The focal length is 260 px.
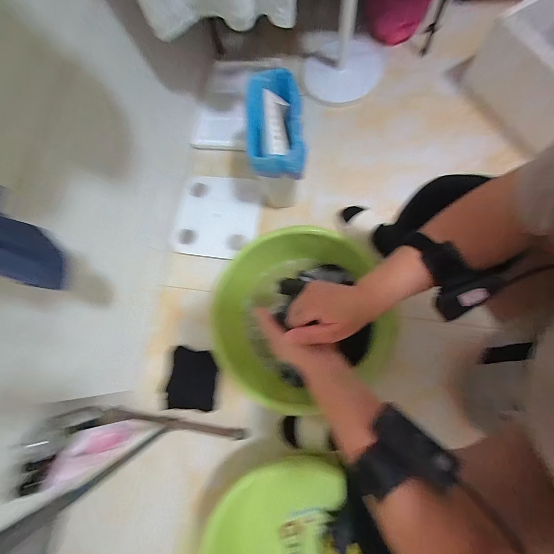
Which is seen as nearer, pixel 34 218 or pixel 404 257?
pixel 404 257

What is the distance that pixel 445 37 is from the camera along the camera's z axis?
0.968 m

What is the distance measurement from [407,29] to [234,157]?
0.769 metres

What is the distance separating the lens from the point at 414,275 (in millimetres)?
307

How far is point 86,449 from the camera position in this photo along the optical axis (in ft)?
2.161

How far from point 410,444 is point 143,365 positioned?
0.779m

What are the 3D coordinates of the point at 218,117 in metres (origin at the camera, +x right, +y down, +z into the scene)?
(-0.222, -0.606, 0.974)

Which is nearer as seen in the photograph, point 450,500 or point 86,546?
point 450,500

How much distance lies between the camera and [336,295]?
0.327 meters

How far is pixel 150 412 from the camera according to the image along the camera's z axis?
757 mm

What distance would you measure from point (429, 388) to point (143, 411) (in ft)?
2.706

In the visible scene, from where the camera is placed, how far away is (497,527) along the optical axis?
206 millimetres

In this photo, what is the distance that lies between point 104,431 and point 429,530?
0.797m

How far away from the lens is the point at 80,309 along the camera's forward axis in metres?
0.705

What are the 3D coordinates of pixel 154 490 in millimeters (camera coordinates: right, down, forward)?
(-358, 626, 751)

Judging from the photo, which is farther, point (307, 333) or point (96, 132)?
point (96, 132)

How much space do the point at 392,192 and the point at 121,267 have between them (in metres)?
0.931

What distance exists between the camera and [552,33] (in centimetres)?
75.9

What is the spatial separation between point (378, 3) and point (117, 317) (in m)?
1.271

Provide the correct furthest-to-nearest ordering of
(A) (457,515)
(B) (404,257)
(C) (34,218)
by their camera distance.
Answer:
(C) (34,218) > (B) (404,257) > (A) (457,515)

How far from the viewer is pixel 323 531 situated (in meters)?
0.643

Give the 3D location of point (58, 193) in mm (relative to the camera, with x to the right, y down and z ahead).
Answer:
(-618, -237, 727)

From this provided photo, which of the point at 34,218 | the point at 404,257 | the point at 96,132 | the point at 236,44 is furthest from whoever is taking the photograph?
the point at 236,44
